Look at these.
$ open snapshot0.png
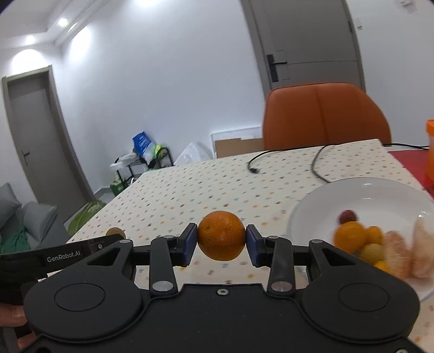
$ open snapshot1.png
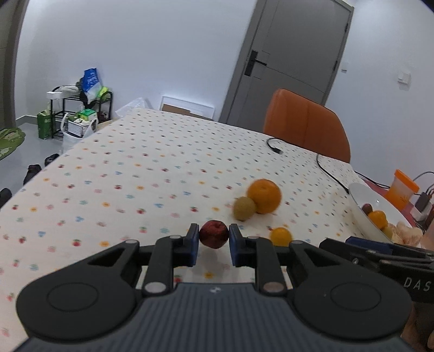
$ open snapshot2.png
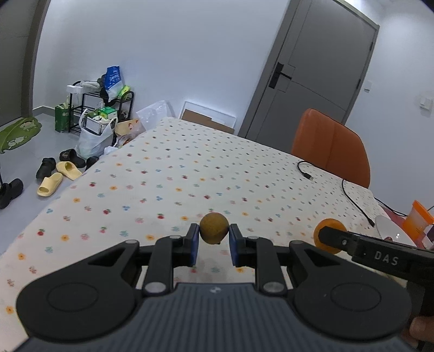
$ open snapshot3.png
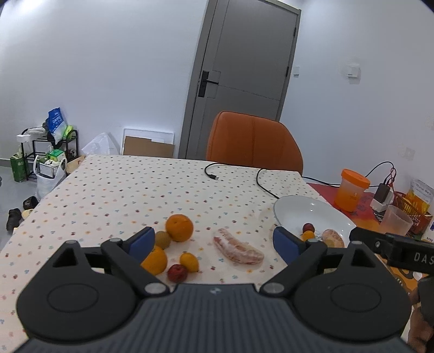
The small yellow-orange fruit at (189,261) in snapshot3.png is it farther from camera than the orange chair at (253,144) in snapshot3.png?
No.
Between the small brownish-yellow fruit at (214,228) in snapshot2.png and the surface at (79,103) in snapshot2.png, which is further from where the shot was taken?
Probably the surface at (79,103) in snapshot2.png.
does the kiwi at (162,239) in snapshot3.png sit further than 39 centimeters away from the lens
No.
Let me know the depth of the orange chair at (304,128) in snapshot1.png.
Somewhere near 71.0 centimeters.
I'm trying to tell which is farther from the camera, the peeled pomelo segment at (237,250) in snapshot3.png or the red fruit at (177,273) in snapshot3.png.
Looks like the peeled pomelo segment.
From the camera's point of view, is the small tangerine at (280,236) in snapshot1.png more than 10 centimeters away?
Yes.
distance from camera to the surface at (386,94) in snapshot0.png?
The surface at (386,94) in snapshot0.png sits about 91.8 centimeters away.
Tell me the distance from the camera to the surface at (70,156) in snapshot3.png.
I'd estimate 144.6 centimeters.
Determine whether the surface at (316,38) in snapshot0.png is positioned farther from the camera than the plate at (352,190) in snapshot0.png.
Yes.
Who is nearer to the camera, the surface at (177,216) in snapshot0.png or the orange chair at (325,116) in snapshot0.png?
The surface at (177,216) in snapshot0.png, it seems.
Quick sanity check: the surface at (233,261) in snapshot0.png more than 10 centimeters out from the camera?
Yes.
